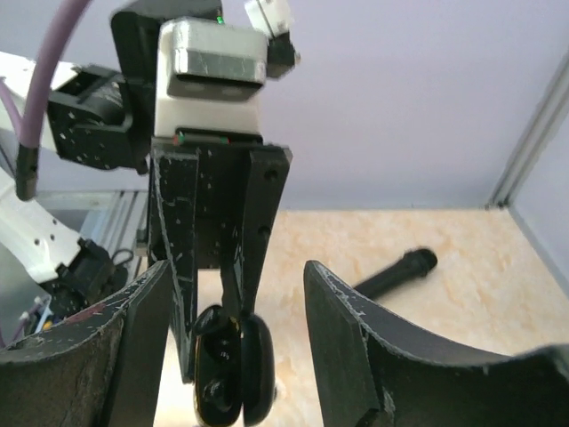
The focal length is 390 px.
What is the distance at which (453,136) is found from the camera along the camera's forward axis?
755 mm

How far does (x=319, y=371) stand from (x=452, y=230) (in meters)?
0.699

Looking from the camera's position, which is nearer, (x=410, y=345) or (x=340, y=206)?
(x=410, y=345)

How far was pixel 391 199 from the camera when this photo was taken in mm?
851

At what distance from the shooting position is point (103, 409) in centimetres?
7.3

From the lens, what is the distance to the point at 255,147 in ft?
0.670

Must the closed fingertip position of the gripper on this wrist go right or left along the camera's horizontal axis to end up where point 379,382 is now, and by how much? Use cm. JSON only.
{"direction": "right", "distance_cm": 3.5}

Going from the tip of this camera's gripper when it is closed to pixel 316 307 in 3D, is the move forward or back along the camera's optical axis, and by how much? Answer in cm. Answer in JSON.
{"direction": "back", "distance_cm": 2.1}

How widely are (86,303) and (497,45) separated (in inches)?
28.65

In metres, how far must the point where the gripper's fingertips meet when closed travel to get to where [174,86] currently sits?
0.091

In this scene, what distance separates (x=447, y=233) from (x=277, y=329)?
381 millimetres

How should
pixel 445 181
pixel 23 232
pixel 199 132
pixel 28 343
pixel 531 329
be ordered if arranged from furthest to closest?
1. pixel 445 181
2. pixel 531 329
3. pixel 23 232
4. pixel 199 132
5. pixel 28 343

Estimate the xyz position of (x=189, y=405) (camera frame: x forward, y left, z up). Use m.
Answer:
(0.490, 0.124, -0.251)

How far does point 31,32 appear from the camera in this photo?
1.829ft

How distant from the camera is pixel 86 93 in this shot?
28.2 cm

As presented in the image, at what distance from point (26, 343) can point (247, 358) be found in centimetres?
12.5

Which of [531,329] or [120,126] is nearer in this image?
[120,126]

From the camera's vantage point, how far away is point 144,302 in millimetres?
102

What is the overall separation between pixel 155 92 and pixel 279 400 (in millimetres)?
417

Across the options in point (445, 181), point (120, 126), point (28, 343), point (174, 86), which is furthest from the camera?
point (445, 181)

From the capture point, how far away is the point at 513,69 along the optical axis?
67.3 centimetres

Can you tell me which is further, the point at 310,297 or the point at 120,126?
the point at 120,126

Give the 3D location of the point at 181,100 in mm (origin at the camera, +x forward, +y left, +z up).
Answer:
(193, 53, 58)

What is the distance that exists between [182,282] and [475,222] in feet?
2.331

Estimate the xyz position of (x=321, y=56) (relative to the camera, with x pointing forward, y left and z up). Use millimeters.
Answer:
(632, -58, 255)

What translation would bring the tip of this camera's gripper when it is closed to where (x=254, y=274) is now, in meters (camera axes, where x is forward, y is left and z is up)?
(0.064, -0.001, -0.012)

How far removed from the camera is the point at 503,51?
0.649 m
